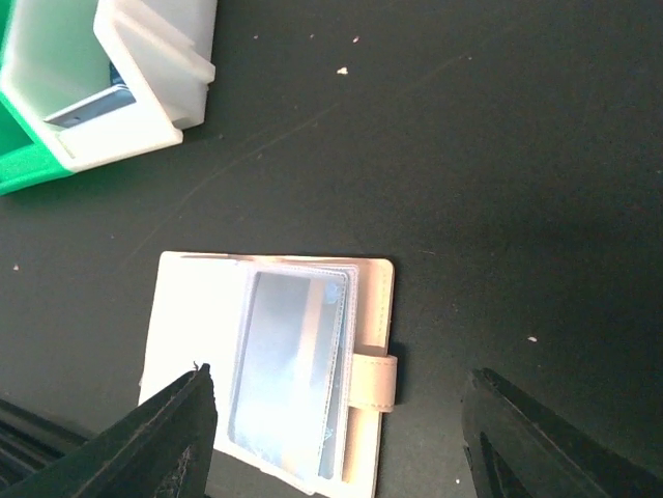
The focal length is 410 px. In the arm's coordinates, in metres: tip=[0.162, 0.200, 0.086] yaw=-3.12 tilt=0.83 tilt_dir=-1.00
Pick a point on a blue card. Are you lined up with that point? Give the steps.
Blue card: at (285, 363)
Going straight down, the gripper lands at: (439, 371)
Error right in the image: about -0.068 m
Error up in the image: about 0.002 m
Image right, in the arm's axes = (cos(yaw), sin(yaw)) = (cos(-3.12), sin(-3.12)) = (-1.000, -0.022)
Image up, in the arm's axes = (-sin(yaw), cos(yaw)) = (0.022, -1.000)
Move = error right * image right + error up * image up = -0.068 * (-1.000, -0.022) + 0.002 * (0.022, -1.000) = (0.068, -0.001) m
Goal = tip + move = (0.162, 0.200) + (0.068, -0.001) = (0.230, 0.199) m
Length of the move = sqrt(0.068^2 + (-0.001)^2) = 0.068 m
Lined up (within 0.02 m)? 0.068 >= 0.02, so no
